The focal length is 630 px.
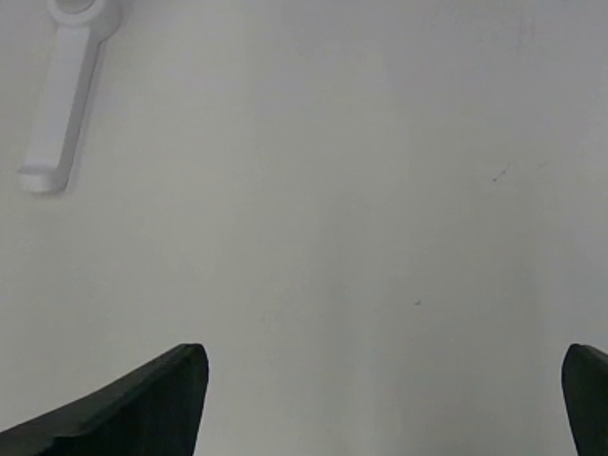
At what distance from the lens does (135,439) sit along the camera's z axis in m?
0.110

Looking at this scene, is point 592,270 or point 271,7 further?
point 271,7

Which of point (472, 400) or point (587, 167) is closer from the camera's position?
point (472, 400)

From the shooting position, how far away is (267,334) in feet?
1.591

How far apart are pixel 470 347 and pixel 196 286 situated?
8.63 inches

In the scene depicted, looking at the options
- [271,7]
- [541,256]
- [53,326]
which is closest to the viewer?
[541,256]

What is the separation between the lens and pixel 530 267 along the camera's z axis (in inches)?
18.56

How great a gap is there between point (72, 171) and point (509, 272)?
374 millimetres

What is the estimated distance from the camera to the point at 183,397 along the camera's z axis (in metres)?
0.135

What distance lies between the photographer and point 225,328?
492mm

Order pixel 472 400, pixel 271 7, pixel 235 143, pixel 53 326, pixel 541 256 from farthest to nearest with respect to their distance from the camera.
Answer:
pixel 271 7, pixel 235 143, pixel 53 326, pixel 541 256, pixel 472 400

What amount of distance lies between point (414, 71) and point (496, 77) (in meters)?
0.071

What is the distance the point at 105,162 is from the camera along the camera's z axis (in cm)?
56.5

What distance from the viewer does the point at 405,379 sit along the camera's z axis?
1.493 ft

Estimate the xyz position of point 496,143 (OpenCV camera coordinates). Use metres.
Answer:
(0.161, -0.071, 0.516)

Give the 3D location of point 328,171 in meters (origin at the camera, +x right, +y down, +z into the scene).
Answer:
(0.021, -0.047, 0.530)

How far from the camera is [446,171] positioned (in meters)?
0.513

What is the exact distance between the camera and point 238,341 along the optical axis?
0.486 m

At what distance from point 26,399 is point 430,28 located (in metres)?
0.453

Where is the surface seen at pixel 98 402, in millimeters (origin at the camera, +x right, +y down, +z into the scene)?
(-34, 29, 108)

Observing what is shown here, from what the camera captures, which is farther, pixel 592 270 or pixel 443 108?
pixel 443 108

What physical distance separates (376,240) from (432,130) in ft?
0.357

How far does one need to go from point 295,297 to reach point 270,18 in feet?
0.882
